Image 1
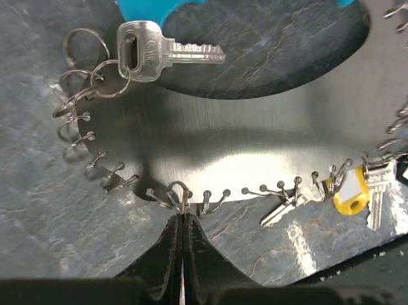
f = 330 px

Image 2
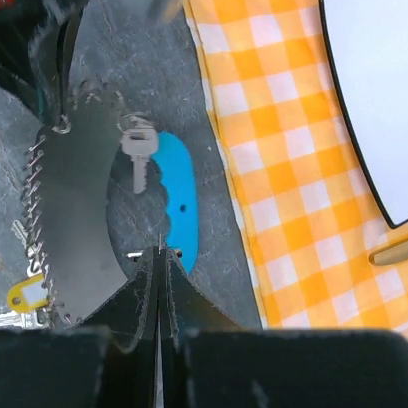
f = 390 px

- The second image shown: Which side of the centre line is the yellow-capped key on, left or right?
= left
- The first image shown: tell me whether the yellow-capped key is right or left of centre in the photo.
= right
